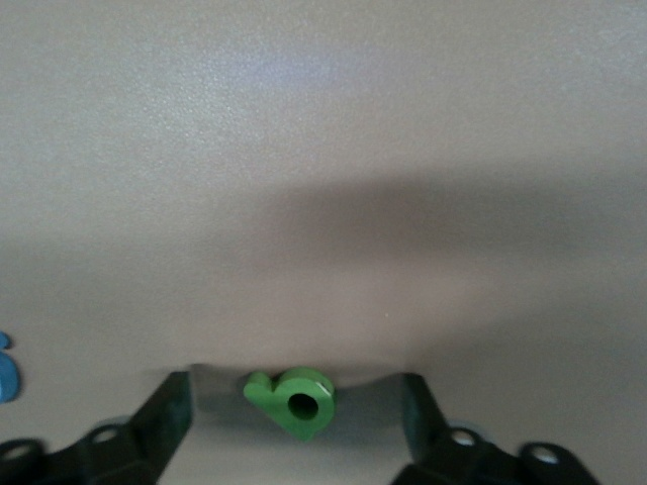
### How far would I have to move to get from pixel (289,386) to pixel (564,180) in a straight line, in centimeters? Just the number.
11.9

### Estimate the true distance between pixel (523,273) and pixel (17,310). In centimeters, please. Just the number.
19.3

### From pixel (342,189), how far is pixel (2,364), in centimeters? Just the number.
15.1

